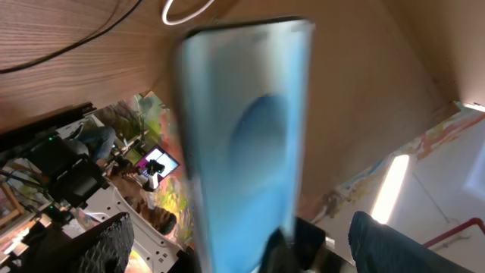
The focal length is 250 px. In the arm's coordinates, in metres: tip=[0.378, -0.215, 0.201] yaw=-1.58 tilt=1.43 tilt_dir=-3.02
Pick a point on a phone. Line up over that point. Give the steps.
Phone: at (242, 136)
Going straight down, the gripper lands at: (198, 183)
Error right in the picture ~ 0.021 m
Error up in the picture ~ -0.016 m (measured parallel to the ground, though from here the point appears above the landing spot)
Picture right, in the arm's axes = (cos(yaw), sin(yaw)) = (cos(-1.58), sin(-1.58)) = (-0.009, -1.000)
Picture up, in the arm's axes = (-sin(yaw), cos(yaw)) = (1.000, -0.009)
Move = error right * picture right + error up * picture up = 0.021 * (-0.009, -1.000) + (-0.016) * (1.000, -0.009) = (-0.016, -0.021) m
New position = tip + move = (0.378, -0.215) + (-0.016, -0.021) = (0.362, -0.236) m
Length of the move = sqrt((-0.016)**2 + (-0.021)**2) = 0.026 m
Lined up before moving (within 0.02 m)? 0.026 >= 0.02, so no
